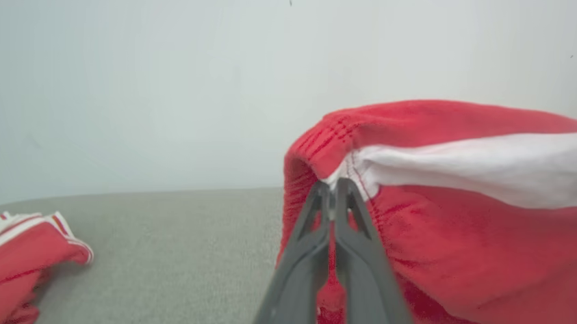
Of the pair pixel (58, 316) and pixel (68, 210), the one farther out is pixel (68, 210).
The distance from the camera to pixel (194, 247) comes out to 35 cm.
The picture puts pixel (185, 275) at a depth of 31 cm.
Of pixel (49, 227) and pixel (50, 82), nearest the camera position is pixel (49, 227).
Pixel (185, 275) lies at a distance from pixel (58, 316) of about 10 cm.
The z-distance from the camera to pixel (93, 68) is 59 cm.
